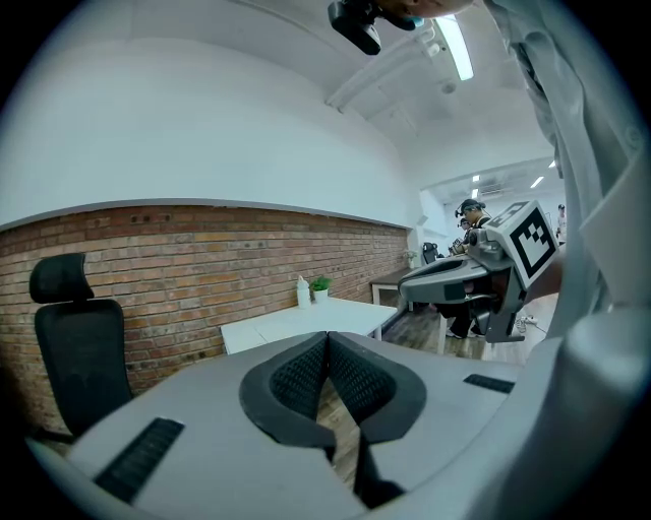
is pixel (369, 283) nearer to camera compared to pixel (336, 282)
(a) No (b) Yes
(a)
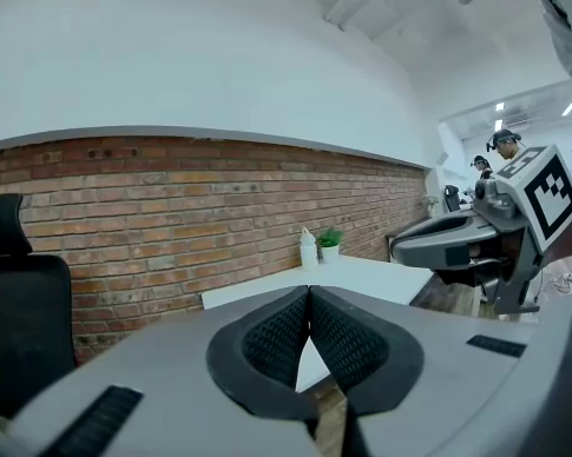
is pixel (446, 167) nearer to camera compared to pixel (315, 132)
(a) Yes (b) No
(b)
